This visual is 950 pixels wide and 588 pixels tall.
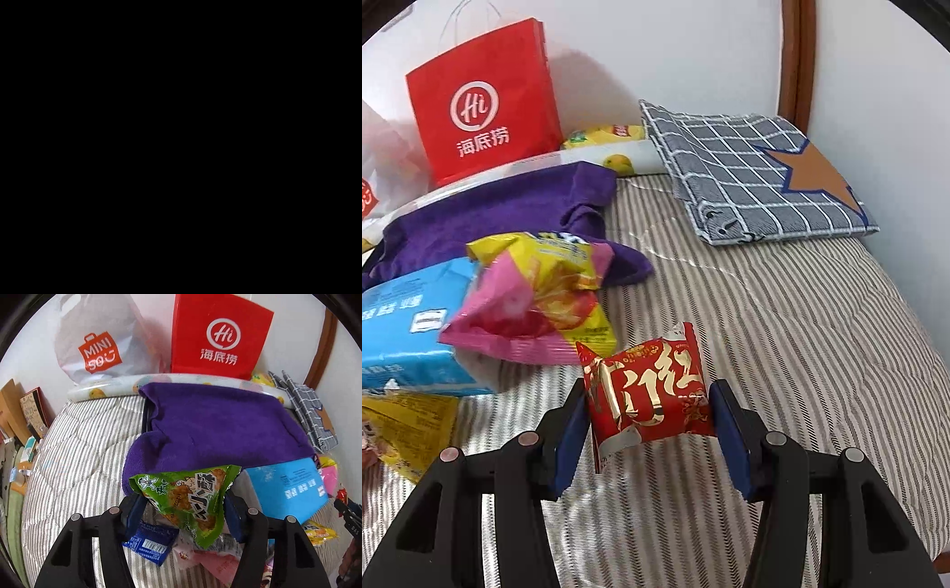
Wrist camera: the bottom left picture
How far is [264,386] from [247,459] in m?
0.255

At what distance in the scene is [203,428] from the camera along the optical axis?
236 mm

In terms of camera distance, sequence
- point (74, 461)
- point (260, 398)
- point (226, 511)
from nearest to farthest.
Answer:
point (226, 511), point (74, 461), point (260, 398)

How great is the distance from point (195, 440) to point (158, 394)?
5.03 inches

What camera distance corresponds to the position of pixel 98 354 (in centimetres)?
20.5

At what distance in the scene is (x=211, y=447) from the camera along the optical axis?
0.211 meters

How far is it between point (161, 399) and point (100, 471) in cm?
17.9

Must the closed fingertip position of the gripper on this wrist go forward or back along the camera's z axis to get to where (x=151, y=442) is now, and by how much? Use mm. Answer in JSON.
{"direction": "forward", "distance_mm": 48}

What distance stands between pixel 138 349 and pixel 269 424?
333mm

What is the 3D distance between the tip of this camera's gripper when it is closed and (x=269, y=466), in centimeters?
9.9

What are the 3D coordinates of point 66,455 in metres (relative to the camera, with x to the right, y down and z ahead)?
(-0.200, 0.014, 0.174)

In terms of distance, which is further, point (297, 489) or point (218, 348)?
point (218, 348)

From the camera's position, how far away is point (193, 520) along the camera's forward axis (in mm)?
99

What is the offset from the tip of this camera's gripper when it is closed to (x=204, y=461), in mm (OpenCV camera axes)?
(30, -17, 64)

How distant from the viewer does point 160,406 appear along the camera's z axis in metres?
0.256

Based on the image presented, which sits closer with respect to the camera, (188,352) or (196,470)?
(196,470)

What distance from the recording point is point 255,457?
0.687 ft

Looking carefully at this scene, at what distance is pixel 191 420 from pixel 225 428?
0.063 meters

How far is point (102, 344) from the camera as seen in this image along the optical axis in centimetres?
18.7

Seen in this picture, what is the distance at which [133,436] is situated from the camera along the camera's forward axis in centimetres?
21.6

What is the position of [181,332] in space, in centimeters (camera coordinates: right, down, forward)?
(-0.4, -25.6, 23.1)

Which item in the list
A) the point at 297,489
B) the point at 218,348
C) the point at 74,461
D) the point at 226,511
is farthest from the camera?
the point at 218,348

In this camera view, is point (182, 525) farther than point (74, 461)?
No

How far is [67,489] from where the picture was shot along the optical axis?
14.4cm

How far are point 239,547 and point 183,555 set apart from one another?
0.058m

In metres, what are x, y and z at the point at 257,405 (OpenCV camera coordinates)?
(0.186, -0.110, 0.308)

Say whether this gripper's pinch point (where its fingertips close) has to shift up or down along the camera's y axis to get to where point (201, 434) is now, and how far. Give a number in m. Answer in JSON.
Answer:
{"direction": "up", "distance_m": 0.057}
